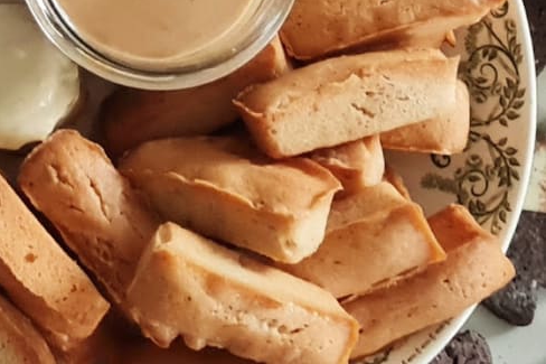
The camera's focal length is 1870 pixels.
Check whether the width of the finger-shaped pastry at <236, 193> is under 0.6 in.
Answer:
no
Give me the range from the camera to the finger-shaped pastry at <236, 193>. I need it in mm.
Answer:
638 mm
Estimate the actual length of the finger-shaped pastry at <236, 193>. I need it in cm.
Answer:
7 cm
